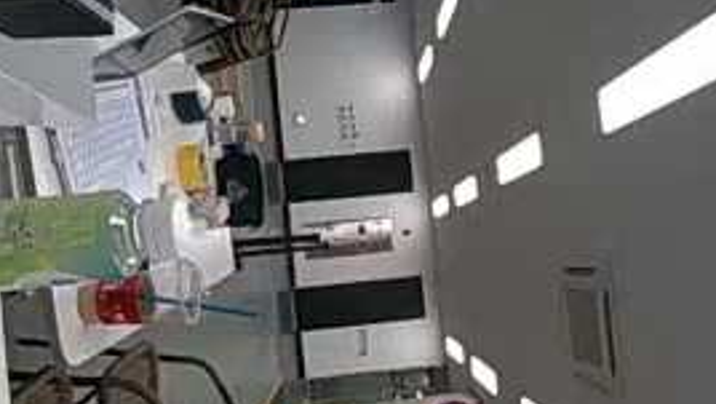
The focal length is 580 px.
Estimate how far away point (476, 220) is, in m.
5.673
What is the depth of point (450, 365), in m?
7.001
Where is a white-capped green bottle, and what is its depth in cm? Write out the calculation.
Position in the image: (6, 244)
Edges: (36, 200), (44, 285)
Span in pixels = sqrt((44 - 36)^2 + (285 - 200)^2) = 85 px
Real span ≈ 5.0 cm
Depth = focal length * real span / span in pixels = 580 * 5.0 / 85 = 34.1 cm
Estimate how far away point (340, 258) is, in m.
7.547
